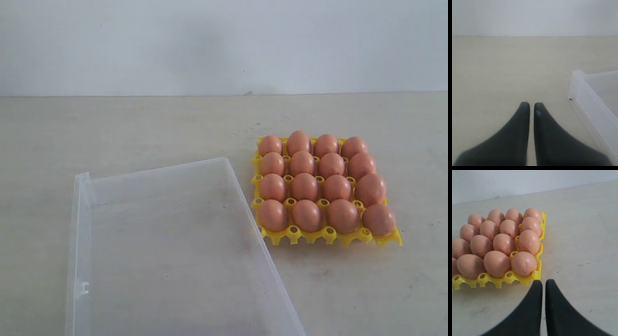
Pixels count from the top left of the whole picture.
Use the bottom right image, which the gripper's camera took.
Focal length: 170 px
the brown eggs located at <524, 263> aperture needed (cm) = 4
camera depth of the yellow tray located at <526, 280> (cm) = 29
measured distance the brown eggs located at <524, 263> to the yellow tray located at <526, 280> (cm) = 3
